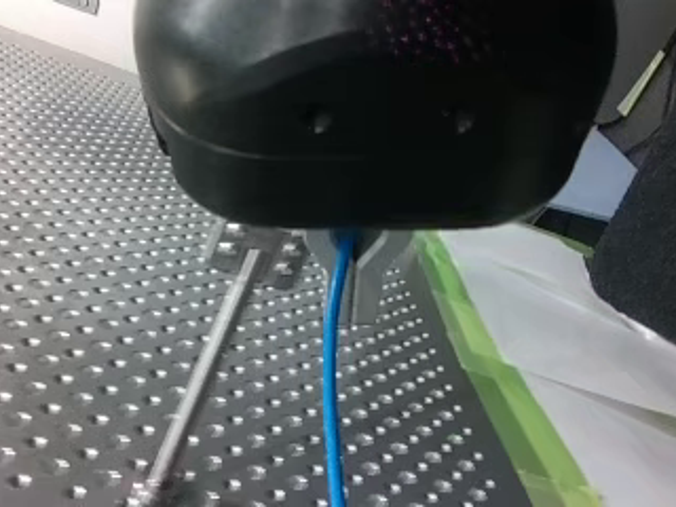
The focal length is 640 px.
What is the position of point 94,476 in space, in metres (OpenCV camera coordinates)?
(-0.093, 0.085, 0.240)

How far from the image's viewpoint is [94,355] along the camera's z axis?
0.984ft

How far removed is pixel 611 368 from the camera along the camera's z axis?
573 millimetres

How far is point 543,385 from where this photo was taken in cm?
47.0

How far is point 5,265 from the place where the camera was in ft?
1.100

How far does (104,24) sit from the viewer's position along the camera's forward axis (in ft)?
3.822

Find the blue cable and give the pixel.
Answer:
(332,381)

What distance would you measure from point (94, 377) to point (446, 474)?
0.183 m

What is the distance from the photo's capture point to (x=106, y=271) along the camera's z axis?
1.215 ft

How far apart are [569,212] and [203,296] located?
71.9 cm

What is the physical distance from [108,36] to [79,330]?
1.005m

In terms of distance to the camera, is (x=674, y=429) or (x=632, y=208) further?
(x=632, y=208)

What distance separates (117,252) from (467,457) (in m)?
0.239

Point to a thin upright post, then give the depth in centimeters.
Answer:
(201,370), 22.4 centimeters

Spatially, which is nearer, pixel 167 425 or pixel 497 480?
pixel 167 425

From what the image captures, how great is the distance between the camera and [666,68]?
1.214 meters

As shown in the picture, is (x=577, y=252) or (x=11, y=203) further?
(x=577, y=252)

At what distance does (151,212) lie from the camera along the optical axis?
0.462 m

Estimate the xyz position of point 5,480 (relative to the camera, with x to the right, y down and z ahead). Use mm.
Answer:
(-119, 81, 222)
